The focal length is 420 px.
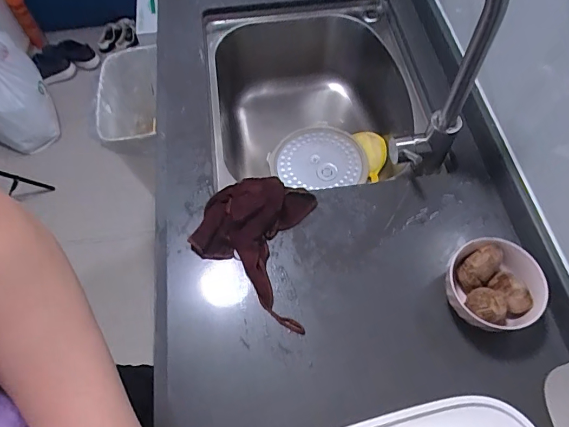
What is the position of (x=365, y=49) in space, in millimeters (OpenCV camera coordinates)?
(176, -355, 905)

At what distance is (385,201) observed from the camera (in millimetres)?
636

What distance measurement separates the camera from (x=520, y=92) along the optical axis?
1.989ft

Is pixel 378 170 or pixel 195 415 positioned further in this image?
pixel 378 170

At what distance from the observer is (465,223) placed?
2.006ft

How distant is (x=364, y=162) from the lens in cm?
88.6

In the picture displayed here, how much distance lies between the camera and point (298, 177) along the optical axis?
887mm

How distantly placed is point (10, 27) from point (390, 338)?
2.35 metres

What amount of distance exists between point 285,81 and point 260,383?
712 mm

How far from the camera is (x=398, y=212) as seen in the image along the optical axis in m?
0.63

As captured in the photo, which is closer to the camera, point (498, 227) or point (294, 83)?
point (498, 227)

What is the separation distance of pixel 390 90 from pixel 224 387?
675 millimetres

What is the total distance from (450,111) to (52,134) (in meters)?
1.76

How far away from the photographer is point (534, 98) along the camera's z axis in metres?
0.61

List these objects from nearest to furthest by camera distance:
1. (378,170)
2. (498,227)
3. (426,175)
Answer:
(498,227), (426,175), (378,170)

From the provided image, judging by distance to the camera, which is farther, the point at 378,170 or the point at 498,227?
the point at 378,170

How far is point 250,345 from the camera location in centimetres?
53.8

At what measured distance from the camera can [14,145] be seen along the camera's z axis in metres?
1.82

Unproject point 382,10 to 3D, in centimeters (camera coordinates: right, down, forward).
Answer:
(20.0, -41.6, 85.3)

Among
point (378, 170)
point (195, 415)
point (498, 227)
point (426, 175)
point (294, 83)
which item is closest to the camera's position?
point (195, 415)

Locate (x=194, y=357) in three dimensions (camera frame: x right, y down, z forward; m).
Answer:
(-0.117, 0.187, 0.541)

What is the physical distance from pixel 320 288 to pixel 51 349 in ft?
1.15

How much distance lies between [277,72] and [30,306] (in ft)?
2.76
